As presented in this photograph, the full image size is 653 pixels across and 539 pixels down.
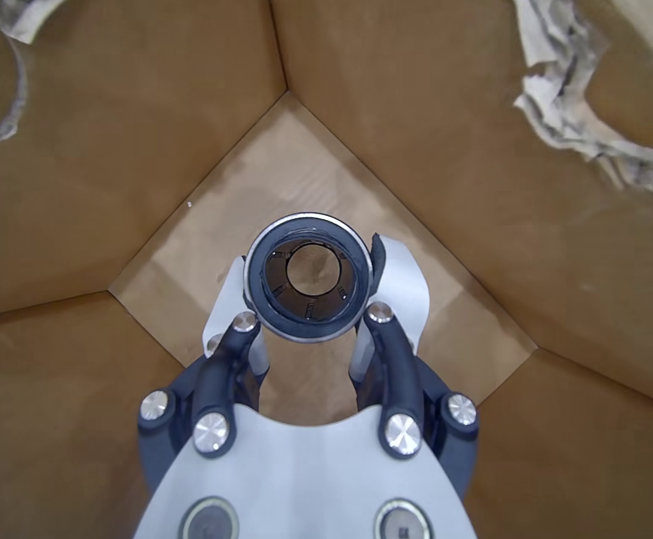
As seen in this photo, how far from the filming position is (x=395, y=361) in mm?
77

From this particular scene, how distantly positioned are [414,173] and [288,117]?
4.22 inches

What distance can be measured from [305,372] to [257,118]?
0.197 metres

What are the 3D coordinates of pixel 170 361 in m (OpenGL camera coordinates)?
(-0.122, -0.072, -0.194)

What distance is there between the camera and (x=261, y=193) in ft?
0.623

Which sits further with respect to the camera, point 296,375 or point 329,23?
point 296,375

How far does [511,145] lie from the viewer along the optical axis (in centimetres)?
7.9

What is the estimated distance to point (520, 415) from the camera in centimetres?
17.7

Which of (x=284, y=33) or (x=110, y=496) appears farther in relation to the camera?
(x=284, y=33)

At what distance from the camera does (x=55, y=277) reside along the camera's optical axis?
5.29 inches

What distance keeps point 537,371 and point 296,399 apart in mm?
188

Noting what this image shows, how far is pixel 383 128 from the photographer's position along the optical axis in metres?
0.131

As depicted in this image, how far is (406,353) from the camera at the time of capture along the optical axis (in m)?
0.079

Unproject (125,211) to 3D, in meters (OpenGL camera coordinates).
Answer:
(-0.121, 0.034, -0.143)

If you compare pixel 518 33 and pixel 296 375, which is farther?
pixel 296 375

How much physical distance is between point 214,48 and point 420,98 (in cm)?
9.5

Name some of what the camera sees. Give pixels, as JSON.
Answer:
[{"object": "dark metal ring sleeve", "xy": [308, 277]}]

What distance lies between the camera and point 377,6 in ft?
0.236
